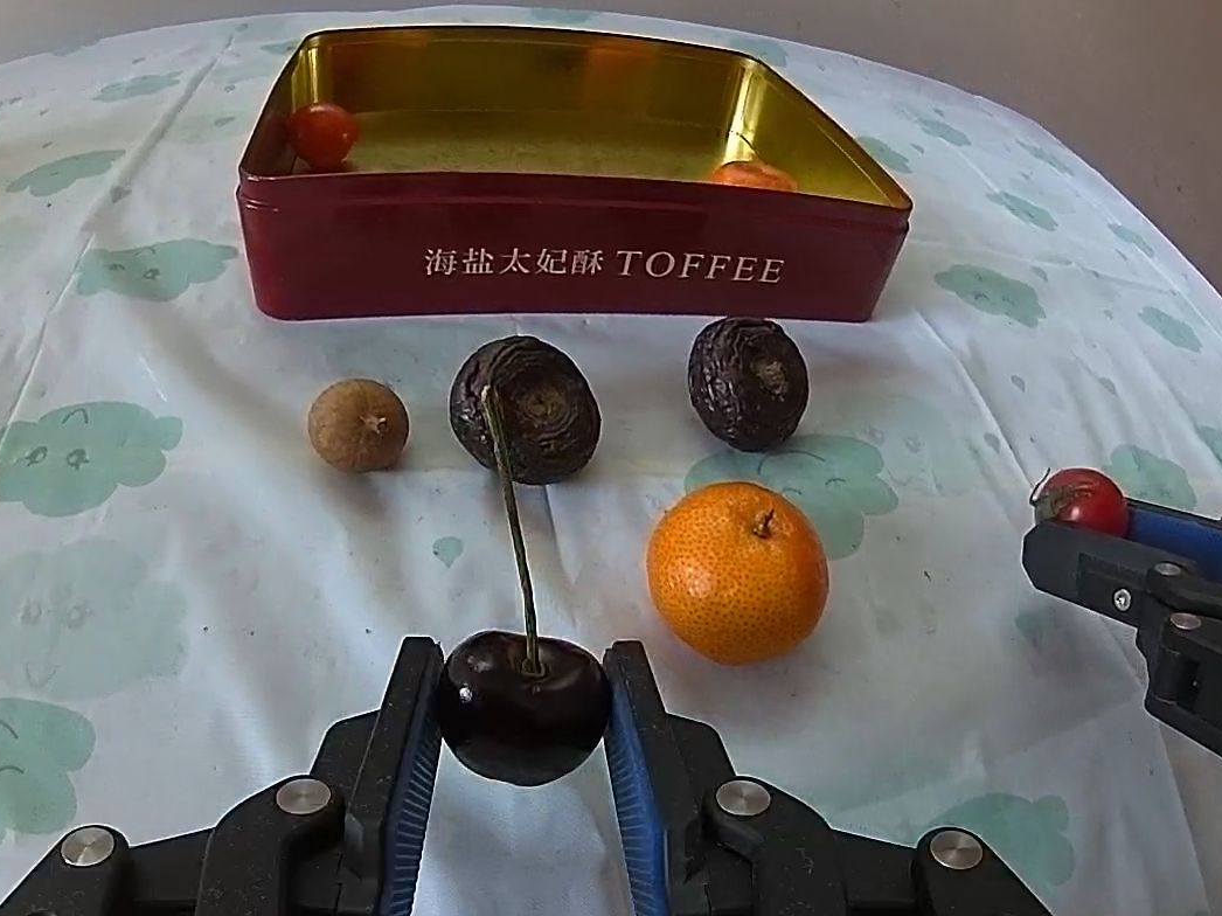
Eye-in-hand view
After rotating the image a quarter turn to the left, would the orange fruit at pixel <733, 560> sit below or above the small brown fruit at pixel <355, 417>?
above
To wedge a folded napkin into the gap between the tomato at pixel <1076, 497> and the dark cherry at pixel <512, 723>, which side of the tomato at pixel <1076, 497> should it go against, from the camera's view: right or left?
left
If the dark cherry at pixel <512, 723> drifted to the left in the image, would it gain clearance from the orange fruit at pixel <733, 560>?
yes
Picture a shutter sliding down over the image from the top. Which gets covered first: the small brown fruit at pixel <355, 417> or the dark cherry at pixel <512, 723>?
the small brown fruit
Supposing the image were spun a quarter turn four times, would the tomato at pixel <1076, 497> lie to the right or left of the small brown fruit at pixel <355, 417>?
right
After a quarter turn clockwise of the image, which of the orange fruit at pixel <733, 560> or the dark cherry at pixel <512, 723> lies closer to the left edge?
the dark cherry
